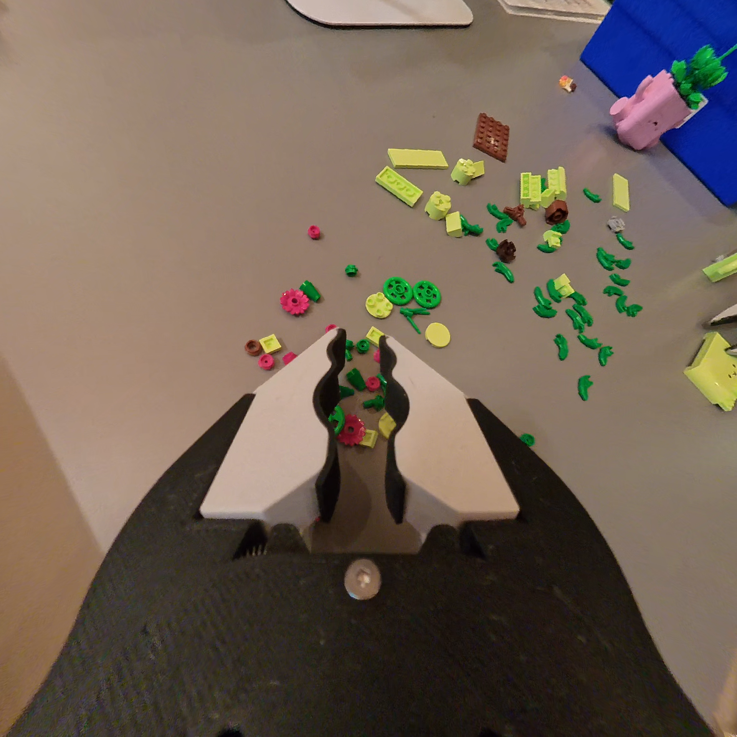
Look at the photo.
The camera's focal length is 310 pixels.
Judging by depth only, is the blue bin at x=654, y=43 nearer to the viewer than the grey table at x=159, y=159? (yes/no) no
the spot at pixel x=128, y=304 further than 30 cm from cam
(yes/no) no
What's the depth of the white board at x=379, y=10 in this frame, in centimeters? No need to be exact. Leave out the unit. 29
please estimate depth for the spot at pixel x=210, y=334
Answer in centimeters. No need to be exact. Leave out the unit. 15
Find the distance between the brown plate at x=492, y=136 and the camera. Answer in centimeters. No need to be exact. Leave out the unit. 28
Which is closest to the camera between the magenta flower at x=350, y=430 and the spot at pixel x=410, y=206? magenta flower at x=350, y=430
